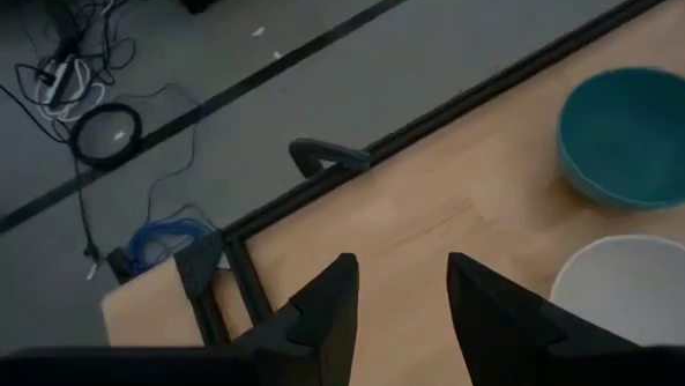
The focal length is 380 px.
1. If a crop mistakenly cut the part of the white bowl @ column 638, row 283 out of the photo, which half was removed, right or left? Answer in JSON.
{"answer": "right"}
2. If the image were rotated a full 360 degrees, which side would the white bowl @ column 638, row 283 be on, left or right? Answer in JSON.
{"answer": "right"}
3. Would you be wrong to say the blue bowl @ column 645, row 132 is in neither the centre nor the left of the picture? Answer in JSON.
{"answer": "no"}
